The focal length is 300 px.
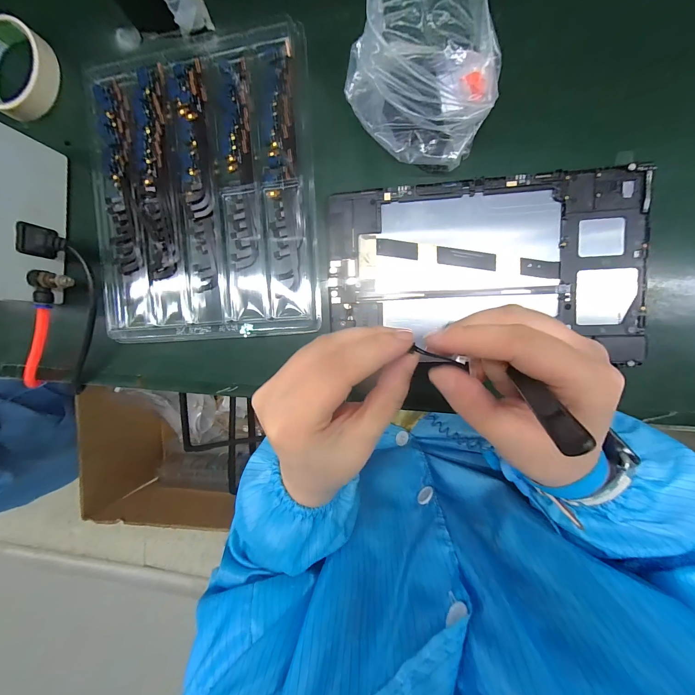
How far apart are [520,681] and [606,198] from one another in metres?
0.316

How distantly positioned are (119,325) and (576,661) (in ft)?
1.459

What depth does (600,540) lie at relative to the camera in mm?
189

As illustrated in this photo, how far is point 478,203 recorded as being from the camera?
23.7cm

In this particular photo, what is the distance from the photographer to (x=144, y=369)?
12.62 inches

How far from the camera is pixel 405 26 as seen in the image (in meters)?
0.226

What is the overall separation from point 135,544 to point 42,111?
55.28 inches

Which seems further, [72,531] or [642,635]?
[72,531]

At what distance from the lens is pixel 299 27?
264mm

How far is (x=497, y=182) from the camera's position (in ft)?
0.759

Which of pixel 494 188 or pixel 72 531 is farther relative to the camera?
pixel 72 531

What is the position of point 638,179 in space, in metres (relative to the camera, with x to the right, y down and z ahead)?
(0.215, -0.123, 0.218)

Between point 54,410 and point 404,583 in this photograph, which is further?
point 54,410

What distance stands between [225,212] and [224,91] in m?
0.111

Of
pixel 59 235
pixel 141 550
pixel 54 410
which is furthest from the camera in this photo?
pixel 141 550

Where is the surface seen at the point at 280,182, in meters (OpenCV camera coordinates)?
(-0.063, -0.156, 0.280)

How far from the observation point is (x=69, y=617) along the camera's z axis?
78.8 cm

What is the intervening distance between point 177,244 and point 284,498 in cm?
25.6

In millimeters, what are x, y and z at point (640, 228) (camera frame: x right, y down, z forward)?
(217, -88, 219)

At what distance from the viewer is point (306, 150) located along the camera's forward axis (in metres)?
0.276

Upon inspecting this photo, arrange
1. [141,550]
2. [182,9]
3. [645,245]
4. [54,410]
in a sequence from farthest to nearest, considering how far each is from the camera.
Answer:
1. [141,550]
2. [54,410]
3. [182,9]
4. [645,245]

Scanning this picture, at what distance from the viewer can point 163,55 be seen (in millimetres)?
284

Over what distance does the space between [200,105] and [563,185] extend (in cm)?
32.7
